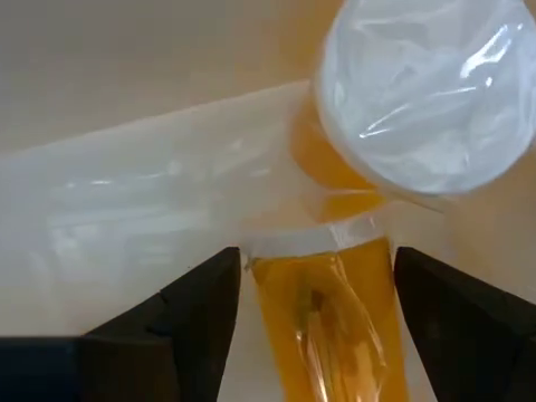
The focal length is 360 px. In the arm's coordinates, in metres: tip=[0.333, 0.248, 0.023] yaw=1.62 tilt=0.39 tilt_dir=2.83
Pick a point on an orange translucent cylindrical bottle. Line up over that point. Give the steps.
Orange translucent cylindrical bottle: pixel (333, 307)
Going straight down, the gripper lands at: (315, 267)
Gap right in the picture ~ 0.004 m
Gap up in the picture ~ -0.010 m
Picture right, in the arm's axes = (cos(yaw), sin(yaw)) = (cos(1.62), sin(1.62)) = (-0.049, 0.999)
Picture up, in the arm's axes = (-sin(yaw), cos(yaw)) = (-0.999, -0.049)
Move = gap right * picture right + gap up * picture up = 0.004 * (-0.049, 0.999) + (-0.010) * (-0.999, -0.049) = (0.010, 0.004) m
Goal = tip + move = (0.333, 0.248) + (0.010, 0.004) = (0.343, 0.252) m
Distance to move = sqrt(0.010**2 + 0.004**2) = 0.011 m
Already lined up (within 0.02 m)? 0.011 < 0.02, so yes
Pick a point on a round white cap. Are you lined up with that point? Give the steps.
Round white cap: pixel (432, 92)
Going straight down, the gripper lands at: (315, 267)
Gap right in the picture ~ 0.017 m
Gap up in the picture ~ 0.042 m
Picture right, in the arm's axes = (cos(yaw), sin(yaw)) = (cos(1.62), sin(1.62)) = (-0.049, 0.999)
Picture up, in the arm's axes = (-sin(yaw), cos(yaw)) = (-0.999, -0.049)
Move = gap right * picture right + gap up * picture up = 0.017 * (-0.049, 0.999) + 0.042 * (-0.999, -0.049) = (-0.043, 0.015) m
Goal = tip + move = (0.333, 0.248) + (-0.043, 0.015) = (0.290, 0.263) m
Distance to move = sqrt((-0.043)**2 + 0.015**2) = 0.046 m
Lined up (within 0.02 m)? 0.046 >= 0.02, so no
